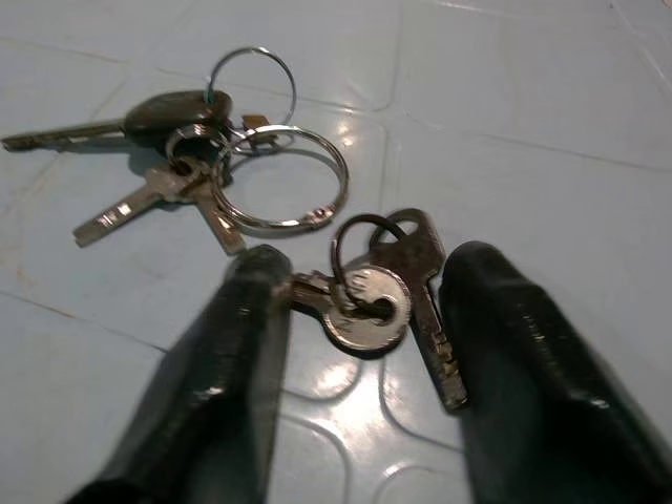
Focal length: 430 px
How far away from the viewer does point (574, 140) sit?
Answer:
Approx. 15 centimetres.
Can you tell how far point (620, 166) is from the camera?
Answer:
Approx. 14 centimetres.
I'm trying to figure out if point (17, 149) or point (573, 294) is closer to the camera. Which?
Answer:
Point (573, 294).
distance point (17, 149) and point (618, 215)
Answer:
Approx. 19 centimetres.
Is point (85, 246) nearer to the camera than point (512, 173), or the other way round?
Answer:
Point (85, 246).
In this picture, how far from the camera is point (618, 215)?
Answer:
Approx. 12 centimetres.
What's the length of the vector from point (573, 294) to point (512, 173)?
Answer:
Approx. 4 centimetres.
